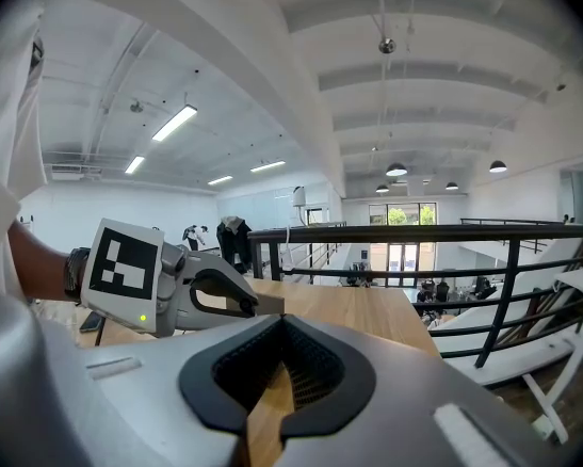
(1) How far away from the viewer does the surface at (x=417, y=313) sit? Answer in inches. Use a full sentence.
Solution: The distance from the camera to the surface at (x=417, y=313) is 15.3 in.
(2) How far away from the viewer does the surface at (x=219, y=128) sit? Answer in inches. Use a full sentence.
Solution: The distance from the camera to the surface at (x=219, y=128) is 128.9 in.
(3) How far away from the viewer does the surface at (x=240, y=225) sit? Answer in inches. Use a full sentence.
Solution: The distance from the camera to the surface at (x=240, y=225) is 80.2 in.
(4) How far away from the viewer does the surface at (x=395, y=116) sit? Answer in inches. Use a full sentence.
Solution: The distance from the camera to the surface at (x=395, y=116) is 110.6 in.
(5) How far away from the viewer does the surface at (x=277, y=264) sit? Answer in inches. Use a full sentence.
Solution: The distance from the camera to the surface at (x=277, y=264) is 35.1 in.
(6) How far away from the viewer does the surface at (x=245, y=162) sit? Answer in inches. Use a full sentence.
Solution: The distance from the camera to the surface at (x=245, y=162) is 198.1 in.
